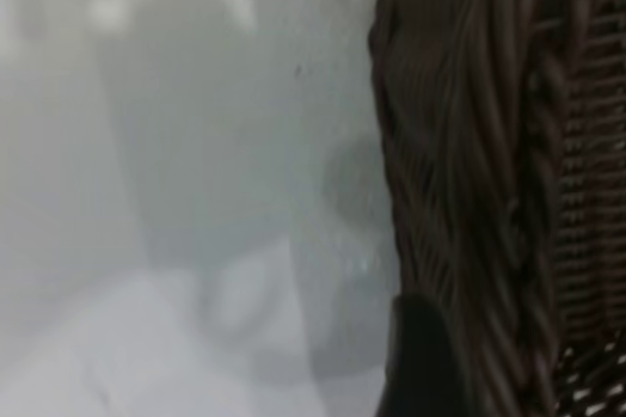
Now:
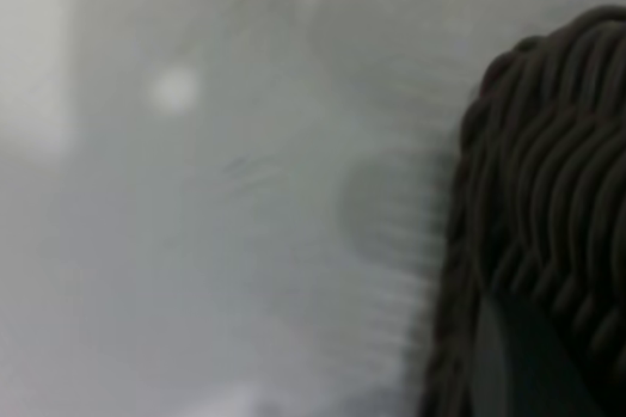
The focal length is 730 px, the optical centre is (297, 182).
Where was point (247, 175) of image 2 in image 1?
[308, 94]
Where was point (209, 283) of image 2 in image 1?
[275, 180]
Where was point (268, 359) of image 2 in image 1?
[315, 243]
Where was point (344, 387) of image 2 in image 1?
[373, 271]
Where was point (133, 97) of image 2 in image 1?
[227, 28]
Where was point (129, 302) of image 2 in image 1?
[214, 191]
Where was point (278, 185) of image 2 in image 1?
[331, 104]
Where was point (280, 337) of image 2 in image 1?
[325, 227]
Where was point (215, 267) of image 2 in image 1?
[280, 167]
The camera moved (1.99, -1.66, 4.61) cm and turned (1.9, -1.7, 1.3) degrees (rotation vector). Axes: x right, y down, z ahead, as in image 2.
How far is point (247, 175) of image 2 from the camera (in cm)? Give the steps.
Match in image 1: (308, 94)
Lens distortion: small
Without the rotation = (308, 94) rotated by (-1.9, 1.7, -1.3) degrees = (328, 118)
Disparity in x = 328 - 247 = 81 px
Pixels from centre = 328 - 297 = 31 px
Depth = (focal length * move right - pixels from centre * move ahead) / disparity = (730 * 1.99 - 31 * 4.61) / 81 = (1452.7 - 142.91) / 81 = 1309.79 / 81 = 16.2 cm
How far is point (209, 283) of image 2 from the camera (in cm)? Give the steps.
Match in image 1: (275, 180)
Lens distortion: small
Without the rotation = (275, 180) rotated by (-1.9, 1.7, -1.3) degrees = (297, 204)
Disparity in x = 297 - 209 = 88 px
Pixels from centre = 297 - 297 = 0 px
Depth = (focal length * move right - pixels from centre * move ahead) / disparity = (730 * 1.99 - 0 * 4.61) / 88 = (1452.7 - 0) / 88 = 1452.7 / 88 = 16.5 cm
